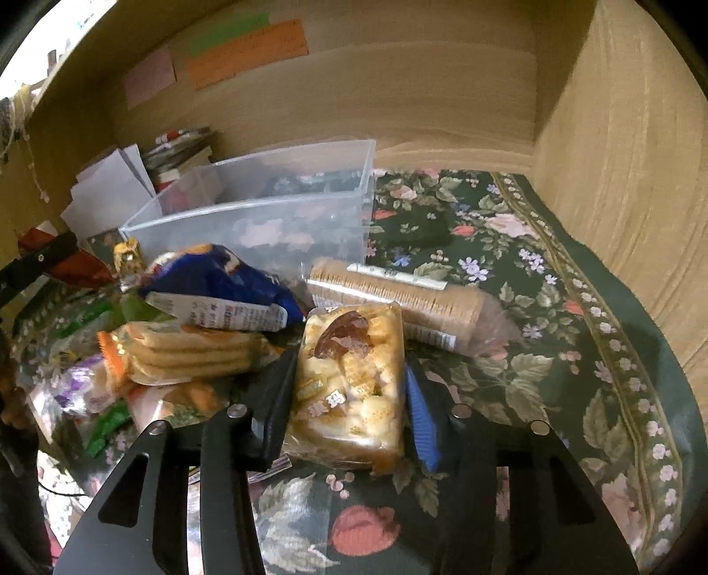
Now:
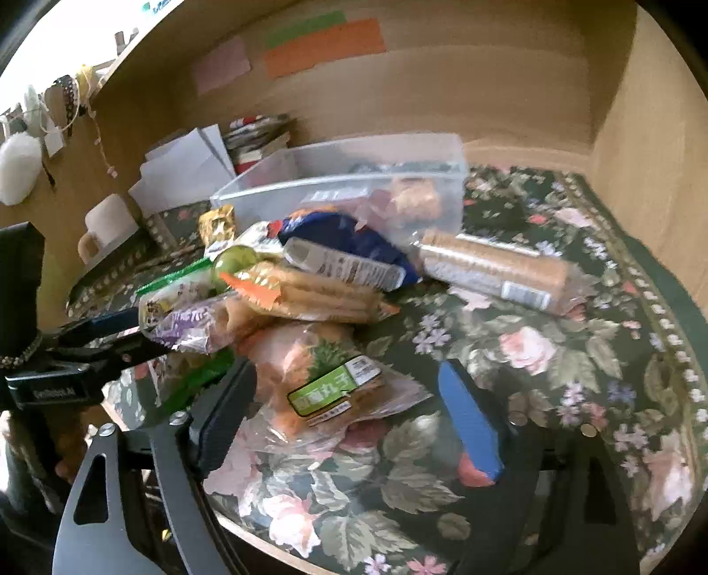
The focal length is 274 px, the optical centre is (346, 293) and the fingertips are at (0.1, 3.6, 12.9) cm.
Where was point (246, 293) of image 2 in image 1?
[110, 360]
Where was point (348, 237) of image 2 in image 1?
[217, 282]
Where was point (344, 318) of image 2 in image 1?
[215, 373]
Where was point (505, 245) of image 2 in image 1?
[404, 277]
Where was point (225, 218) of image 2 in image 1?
[133, 251]
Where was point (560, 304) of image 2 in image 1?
[472, 345]
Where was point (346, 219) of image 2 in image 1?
[216, 260]
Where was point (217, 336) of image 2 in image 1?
[100, 397]
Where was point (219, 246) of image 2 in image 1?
[131, 279]
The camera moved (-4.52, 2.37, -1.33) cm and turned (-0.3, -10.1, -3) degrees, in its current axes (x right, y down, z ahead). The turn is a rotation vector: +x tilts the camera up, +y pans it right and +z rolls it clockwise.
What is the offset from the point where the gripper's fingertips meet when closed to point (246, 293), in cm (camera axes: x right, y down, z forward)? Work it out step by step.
Match in image 1: (110, 360)
Lens distortion: too large to triangulate
Depth by eye ≈ 11.4 cm
Right of the camera ≈ -4.4 cm
Down from the camera ≈ 0.0 cm
From the fingertips = (right, down, depth) - fingertips = (-4.4, 0.0, 11.4) - (0.1, 3.6, 12.9) = (-4.5, -3.6, -1.5) cm
Between the fingers? no
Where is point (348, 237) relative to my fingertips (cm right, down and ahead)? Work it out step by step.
Match in image 1: (217, 282)
Lens distortion: too large to triangulate
Depth by eye ≈ 16.2 cm
Right of the camera = (x - centre x) · depth / focal length = (348 - 346) · 16.2 / 274 = 0.1 cm
Down from the camera = (y - centre y) · depth / focal length = (237 - 293) · 16.2 / 274 = -3.3 cm
From the fingertips = (right, down, depth) - fingertips = (0.1, -3.3, 16.2) - (0.1, 3.6, 12.9) = (0.0, -6.9, 3.3) cm
Between the fingers? no
